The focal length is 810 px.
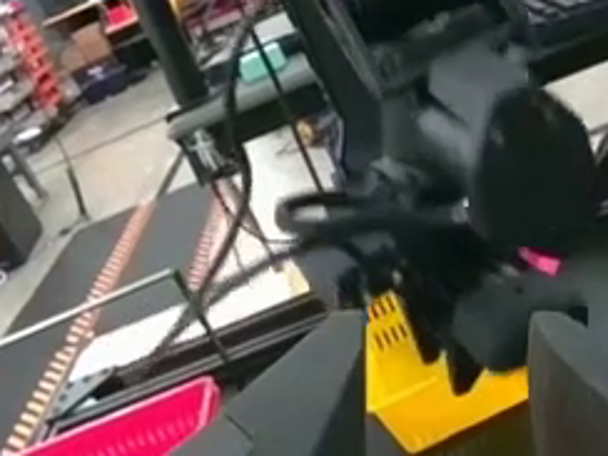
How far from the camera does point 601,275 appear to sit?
613 mm

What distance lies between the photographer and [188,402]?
0.52 metres

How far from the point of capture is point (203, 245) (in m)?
3.10

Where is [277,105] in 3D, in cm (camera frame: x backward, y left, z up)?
(-103.9, 3.1, 15.7)

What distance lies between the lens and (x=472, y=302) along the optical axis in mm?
393

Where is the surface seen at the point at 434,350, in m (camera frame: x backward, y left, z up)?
(-0.491, -0.081, -0.074)

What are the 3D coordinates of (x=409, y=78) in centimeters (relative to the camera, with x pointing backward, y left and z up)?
(-35.5, -4.8, 6.6)

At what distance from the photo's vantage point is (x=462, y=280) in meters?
0.41

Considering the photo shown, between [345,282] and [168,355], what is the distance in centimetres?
41.3

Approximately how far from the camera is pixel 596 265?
2.050 feet

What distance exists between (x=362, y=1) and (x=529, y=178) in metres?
0.11

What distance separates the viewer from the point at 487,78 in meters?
0.32

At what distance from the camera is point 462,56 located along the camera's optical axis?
35.1cm

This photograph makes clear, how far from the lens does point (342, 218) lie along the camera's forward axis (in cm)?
41.1
